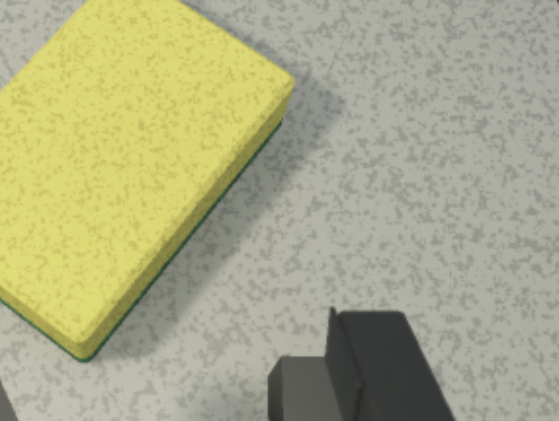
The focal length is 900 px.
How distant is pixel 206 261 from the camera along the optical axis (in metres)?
0.278

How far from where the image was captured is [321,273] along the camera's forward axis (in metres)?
0.282

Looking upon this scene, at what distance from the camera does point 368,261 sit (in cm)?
28.6

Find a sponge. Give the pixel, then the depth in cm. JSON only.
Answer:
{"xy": [98, 161], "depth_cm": 25.4}

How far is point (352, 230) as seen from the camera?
0.289 meters

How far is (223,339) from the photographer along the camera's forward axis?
0.269m

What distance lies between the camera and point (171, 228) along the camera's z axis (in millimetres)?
250

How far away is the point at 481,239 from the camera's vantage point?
0.295 metres
